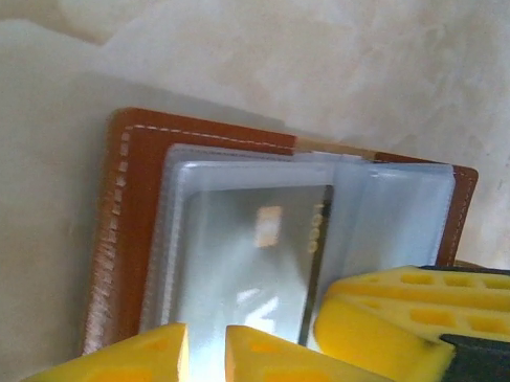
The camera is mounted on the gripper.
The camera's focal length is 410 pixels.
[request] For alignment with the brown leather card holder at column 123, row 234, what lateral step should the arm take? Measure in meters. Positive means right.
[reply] -0.018
